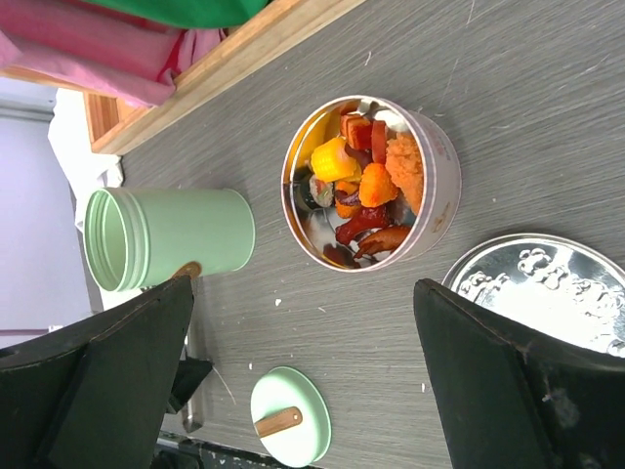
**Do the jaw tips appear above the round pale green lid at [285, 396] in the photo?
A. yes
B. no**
A.

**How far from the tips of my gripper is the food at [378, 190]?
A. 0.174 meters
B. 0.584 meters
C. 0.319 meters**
A.

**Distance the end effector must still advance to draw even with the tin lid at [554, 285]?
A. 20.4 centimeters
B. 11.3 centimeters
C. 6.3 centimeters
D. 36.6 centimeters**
C.

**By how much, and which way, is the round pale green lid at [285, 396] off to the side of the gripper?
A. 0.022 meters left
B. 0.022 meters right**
A.

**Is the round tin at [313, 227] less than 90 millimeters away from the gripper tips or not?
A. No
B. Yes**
A.

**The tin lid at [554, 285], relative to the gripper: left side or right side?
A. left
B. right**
B.

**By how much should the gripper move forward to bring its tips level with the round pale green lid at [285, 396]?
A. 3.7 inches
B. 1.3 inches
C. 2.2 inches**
C.

